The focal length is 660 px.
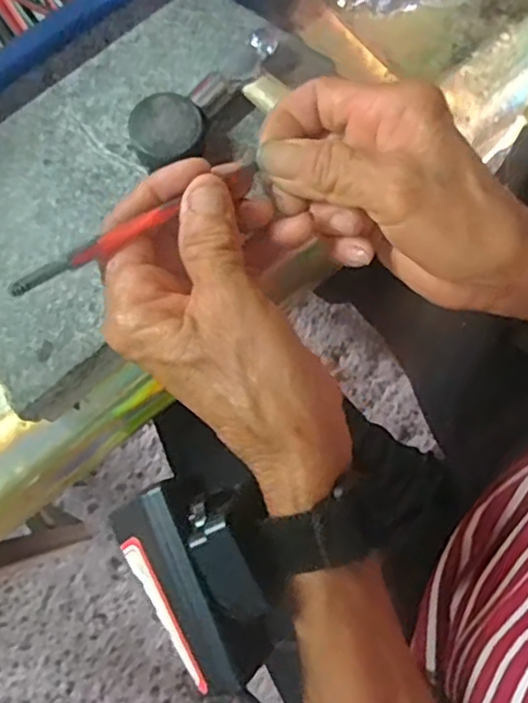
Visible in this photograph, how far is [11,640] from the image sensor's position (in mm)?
852

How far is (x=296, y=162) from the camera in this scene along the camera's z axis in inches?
9.78

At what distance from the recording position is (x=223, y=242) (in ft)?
0.76

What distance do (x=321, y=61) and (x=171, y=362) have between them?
236 mm

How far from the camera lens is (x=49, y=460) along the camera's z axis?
15.68 inches

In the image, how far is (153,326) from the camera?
219 millimetres

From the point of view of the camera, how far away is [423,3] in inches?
16.96

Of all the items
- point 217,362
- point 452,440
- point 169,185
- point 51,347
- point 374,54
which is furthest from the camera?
point 452,440

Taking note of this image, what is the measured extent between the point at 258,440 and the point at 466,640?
5.97 inches

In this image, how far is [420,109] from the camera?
234 millimetres

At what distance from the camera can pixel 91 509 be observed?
895mm

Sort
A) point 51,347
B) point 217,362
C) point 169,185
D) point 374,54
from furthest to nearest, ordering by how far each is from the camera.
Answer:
point 374,54
point 51,347
point 169,185
point 217,362

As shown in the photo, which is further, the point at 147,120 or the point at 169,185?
the point at 147,120

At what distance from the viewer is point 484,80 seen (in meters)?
0.44

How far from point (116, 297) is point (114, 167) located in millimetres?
153

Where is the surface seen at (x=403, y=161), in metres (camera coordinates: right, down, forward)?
(0.049, -0.067, 0.229)

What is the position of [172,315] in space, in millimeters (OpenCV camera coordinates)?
(-31, -13, 224)

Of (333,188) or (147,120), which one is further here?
(147,120)

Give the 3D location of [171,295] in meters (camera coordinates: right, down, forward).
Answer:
(-0.032, -0.020, 0.229)

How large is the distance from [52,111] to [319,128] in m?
0.17

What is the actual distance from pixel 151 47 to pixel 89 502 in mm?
673

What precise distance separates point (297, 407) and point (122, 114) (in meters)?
0.23

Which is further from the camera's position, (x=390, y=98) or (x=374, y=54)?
(x=374, y=54)
